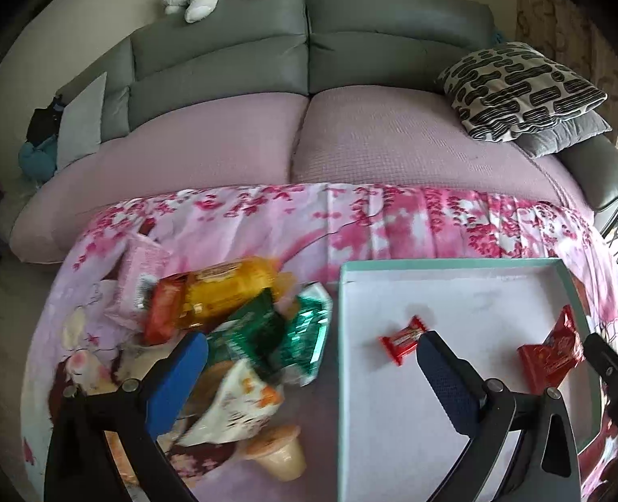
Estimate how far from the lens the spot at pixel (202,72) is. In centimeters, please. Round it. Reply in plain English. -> The distance between the lens and the spot at pixel (202,72) is 64 centimeters.
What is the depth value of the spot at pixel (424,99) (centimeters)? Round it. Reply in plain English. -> Measured from the camera, the spot at pixel (424,99) is 52 centimeters away.
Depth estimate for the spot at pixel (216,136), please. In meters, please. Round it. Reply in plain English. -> The spot at pixel (216,136) lies at roughly 0.48 meters from the camera.
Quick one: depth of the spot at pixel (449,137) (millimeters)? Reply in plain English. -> From where the picture was taken, the spot at pixel (449,137) is about 384 millimeters away.
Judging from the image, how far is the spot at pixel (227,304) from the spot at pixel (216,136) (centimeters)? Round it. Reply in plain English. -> A straight line from the spot at pixel (227,304) to the spot at pixel (216,136) would be 44 centimeters long.
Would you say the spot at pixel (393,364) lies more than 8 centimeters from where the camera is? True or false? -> true
